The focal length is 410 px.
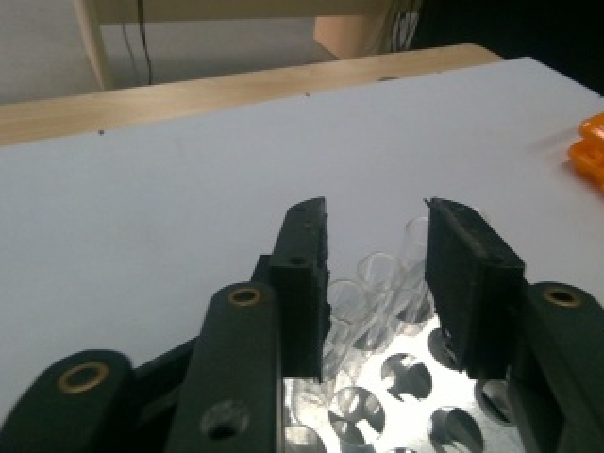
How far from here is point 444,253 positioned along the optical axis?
97mm

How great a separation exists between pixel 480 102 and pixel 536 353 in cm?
46.8

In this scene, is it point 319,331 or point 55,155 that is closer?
point 319,331

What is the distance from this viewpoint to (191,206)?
29.5cm

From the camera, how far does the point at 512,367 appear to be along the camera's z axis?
0.249 feet

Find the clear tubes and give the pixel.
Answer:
[380, 274]

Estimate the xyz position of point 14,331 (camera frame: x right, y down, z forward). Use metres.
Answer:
(-0.146, 0.053, 0.218)

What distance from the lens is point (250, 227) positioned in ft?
0.941

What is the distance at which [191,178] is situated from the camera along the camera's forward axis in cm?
31.8

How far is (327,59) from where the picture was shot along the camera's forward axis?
82.00 inches

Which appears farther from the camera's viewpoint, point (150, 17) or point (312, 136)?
point (150, 17)

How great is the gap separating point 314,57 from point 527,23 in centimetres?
111.8

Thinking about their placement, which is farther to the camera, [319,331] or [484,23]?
[484,23]

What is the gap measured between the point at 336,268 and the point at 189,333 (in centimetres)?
9.8

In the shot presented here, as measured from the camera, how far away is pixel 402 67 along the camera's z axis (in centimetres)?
56.0

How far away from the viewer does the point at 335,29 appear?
2.059m

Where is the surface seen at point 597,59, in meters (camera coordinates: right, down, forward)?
(0.777, -0.440, 1.007)

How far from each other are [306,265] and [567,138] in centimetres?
46.7
